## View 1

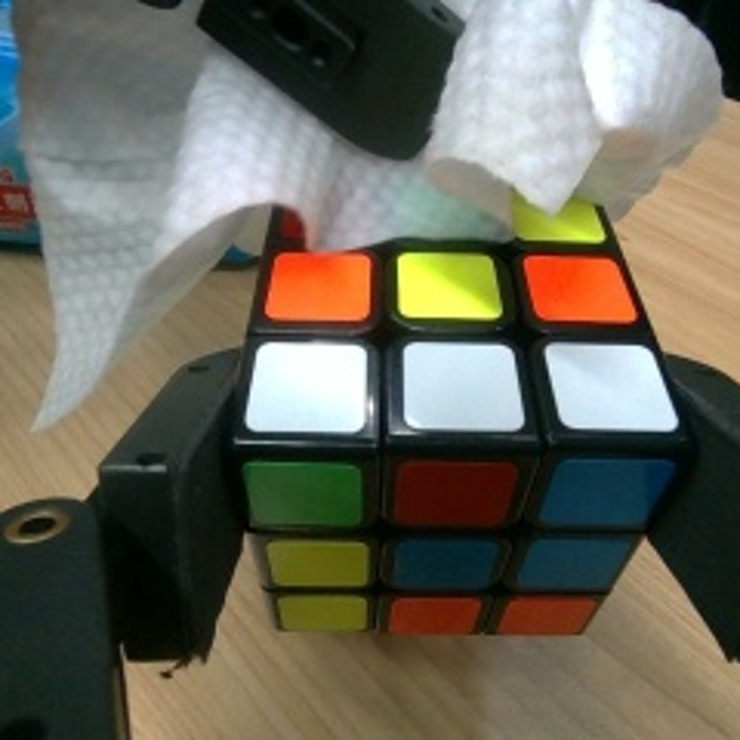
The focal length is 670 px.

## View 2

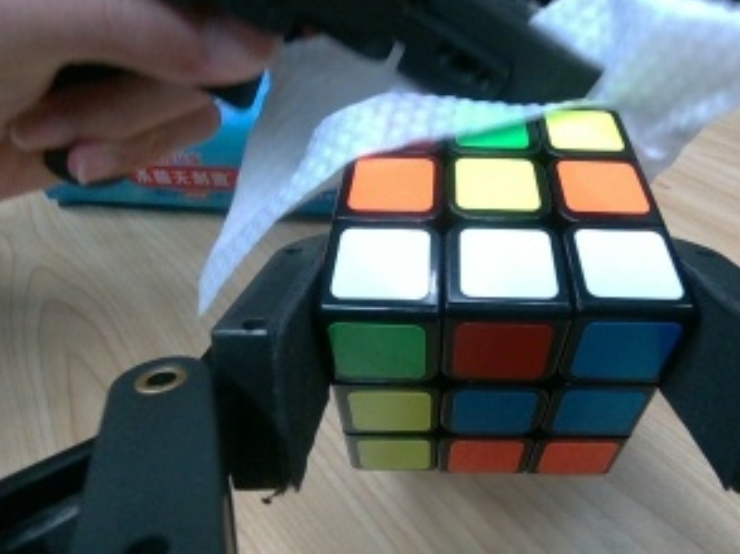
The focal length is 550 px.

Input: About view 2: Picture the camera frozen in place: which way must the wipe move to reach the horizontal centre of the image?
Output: left
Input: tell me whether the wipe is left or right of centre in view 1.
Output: left
